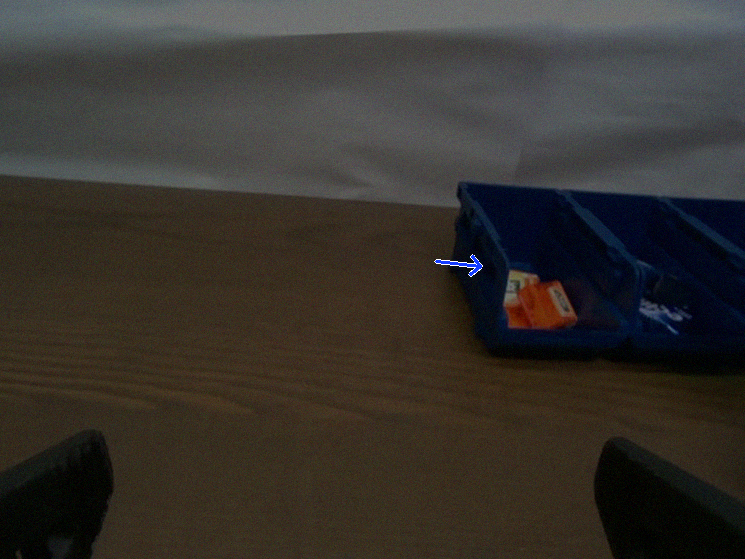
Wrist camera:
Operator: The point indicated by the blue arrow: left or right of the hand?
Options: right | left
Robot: right
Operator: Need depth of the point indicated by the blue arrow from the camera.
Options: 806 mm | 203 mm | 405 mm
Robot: 405 mm
